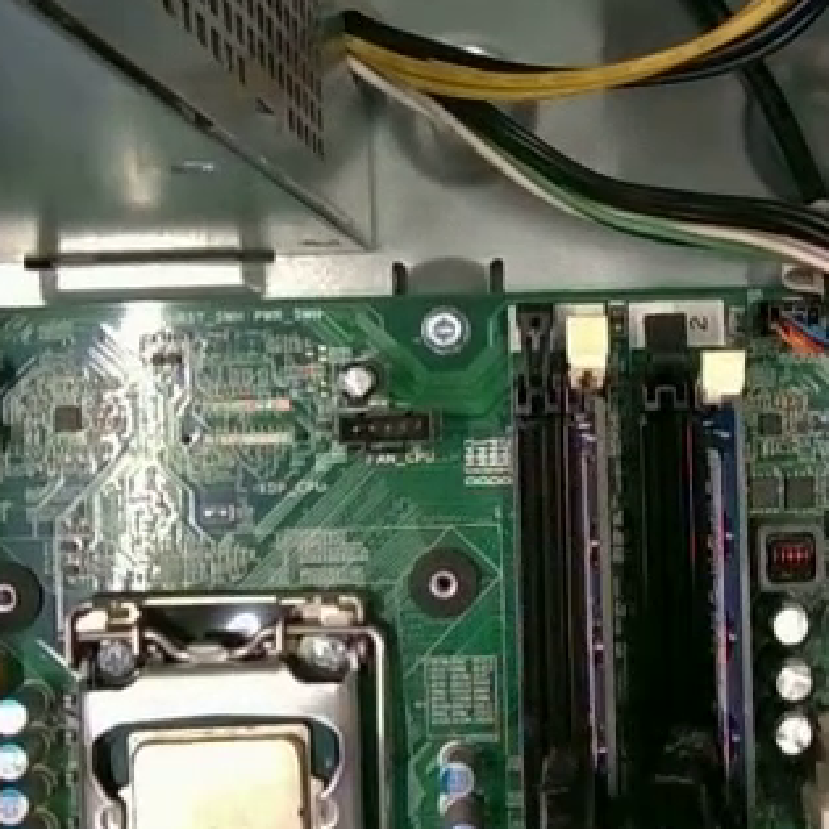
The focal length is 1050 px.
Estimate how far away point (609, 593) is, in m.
0.16
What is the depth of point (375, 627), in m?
0.18
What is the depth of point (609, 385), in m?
0.16
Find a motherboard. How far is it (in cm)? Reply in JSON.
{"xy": [146, 614], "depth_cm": 17.5}
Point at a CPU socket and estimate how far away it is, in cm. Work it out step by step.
Position in the image: (235, 730)
Edges: (82, 789), (374, 772)
Apparent size = √((374 − 82)² + (789 − 772)²) = 292 px
Real size ≈ 4.8 cm
Distance = focal length × real size ÷ apparent size = 1050 × 4.8 ÷ 292 = 17.3 cm
